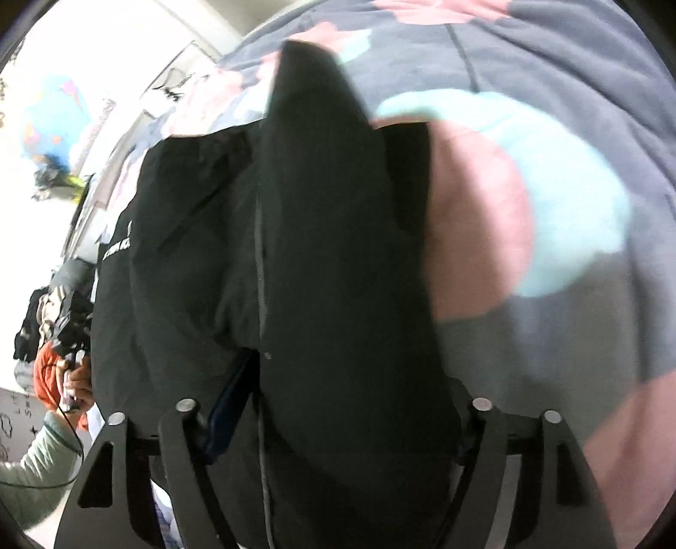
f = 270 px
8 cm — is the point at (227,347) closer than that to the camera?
Nope.
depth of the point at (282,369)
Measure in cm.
8.9 cm.
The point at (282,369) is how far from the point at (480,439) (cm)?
6.9 cm.
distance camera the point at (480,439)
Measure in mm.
54 mm.
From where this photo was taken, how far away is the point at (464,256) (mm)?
120 mm.
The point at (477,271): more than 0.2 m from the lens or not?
Nope.
